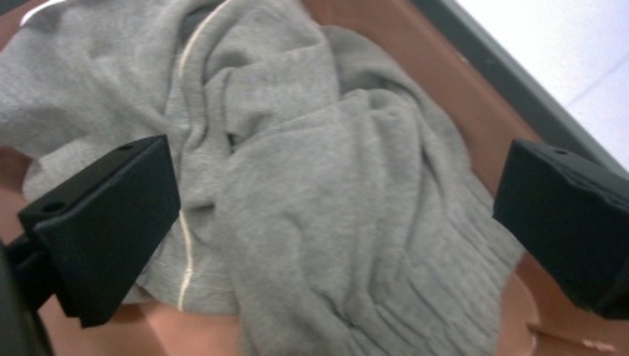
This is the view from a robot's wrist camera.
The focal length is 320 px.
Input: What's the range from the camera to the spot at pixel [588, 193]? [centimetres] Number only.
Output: 6.3
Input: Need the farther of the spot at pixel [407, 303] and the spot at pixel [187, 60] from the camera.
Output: spot at pixel [187, 60]
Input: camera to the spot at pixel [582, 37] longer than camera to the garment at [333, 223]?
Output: Yes
